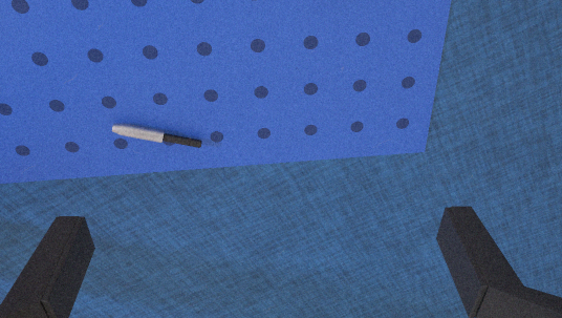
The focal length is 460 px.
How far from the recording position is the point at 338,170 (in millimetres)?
399

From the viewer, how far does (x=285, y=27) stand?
0.31 meters

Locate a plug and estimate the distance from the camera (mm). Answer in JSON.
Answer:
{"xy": [153, 134], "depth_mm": 351}

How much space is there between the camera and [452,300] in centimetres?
52.9

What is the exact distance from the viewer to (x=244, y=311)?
0.51 meters

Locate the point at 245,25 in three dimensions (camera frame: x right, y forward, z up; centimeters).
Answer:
(-2.4, 31.2, 9.3)

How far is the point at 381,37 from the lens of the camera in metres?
0.32

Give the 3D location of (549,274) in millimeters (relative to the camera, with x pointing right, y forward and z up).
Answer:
(300, 513, -128)

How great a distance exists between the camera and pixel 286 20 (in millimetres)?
311

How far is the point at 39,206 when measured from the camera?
0.40 metres

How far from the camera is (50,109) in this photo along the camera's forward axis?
34.1 centimetres
